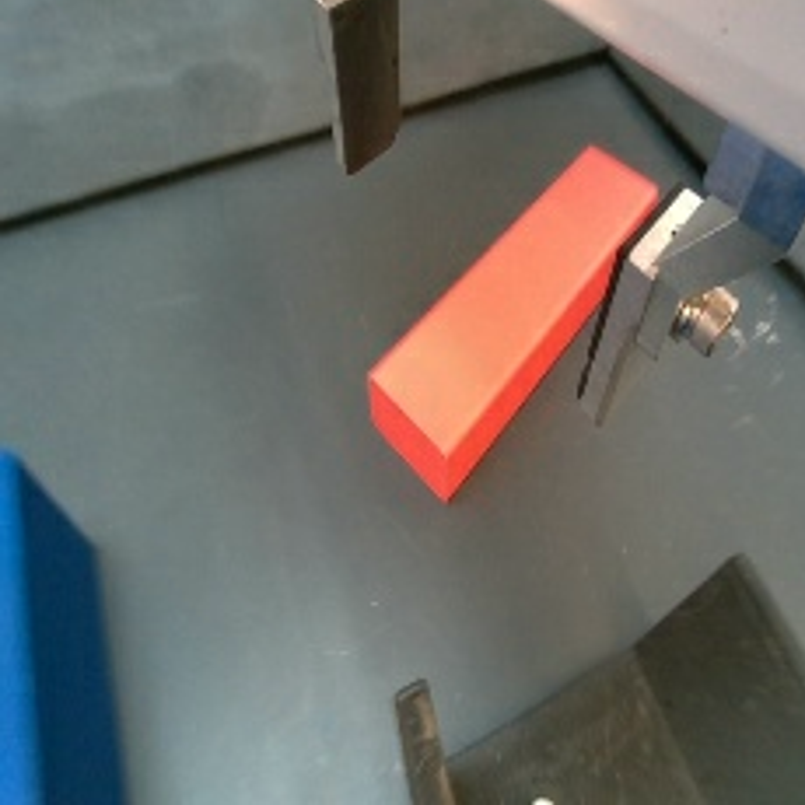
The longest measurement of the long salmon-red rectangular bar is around 152mm.
